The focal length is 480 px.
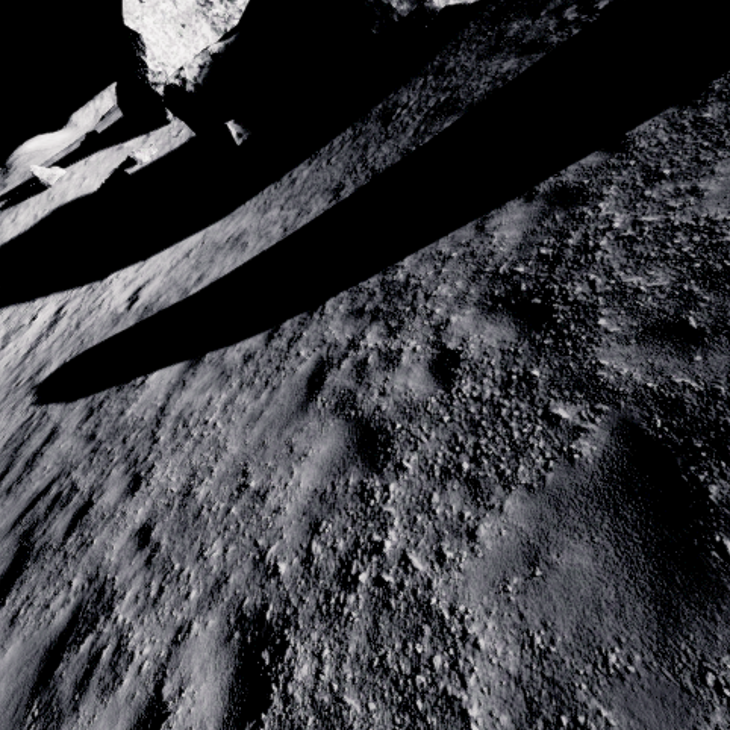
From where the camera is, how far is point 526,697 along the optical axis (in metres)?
2.79

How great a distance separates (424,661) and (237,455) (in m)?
3.61

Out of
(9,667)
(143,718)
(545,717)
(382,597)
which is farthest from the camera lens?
(9,667)

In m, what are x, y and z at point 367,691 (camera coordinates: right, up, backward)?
(-0.01, -2.03, -3.24)

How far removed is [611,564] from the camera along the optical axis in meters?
3.05

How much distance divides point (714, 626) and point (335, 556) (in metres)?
2.50

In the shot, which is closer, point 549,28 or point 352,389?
point 352,389

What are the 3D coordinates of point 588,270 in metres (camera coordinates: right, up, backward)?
(2.25, 0.99, -5.13)

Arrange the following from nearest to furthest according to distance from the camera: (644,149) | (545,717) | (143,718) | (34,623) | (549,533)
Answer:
(545,717) < (549,533) < (143,718) < (34,623) < (644,149)

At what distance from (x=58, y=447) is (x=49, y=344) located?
26.4 feet

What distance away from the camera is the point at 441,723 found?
2.90 meters

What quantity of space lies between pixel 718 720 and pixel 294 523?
10.5 feet

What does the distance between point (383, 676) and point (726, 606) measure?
6.28 ft

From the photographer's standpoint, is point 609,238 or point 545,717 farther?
point 609,238

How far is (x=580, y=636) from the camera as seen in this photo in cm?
287

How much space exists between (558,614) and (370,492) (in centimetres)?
184

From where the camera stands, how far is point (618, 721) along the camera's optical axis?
2.54 m

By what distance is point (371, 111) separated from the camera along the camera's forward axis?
16195 millimetres

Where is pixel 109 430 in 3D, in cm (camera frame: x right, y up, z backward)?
(-485, -123, -887)

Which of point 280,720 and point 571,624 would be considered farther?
point 280,720

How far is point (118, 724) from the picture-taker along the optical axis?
4.02m

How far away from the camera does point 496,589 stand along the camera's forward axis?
3290 millimetres

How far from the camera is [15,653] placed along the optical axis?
211 inches
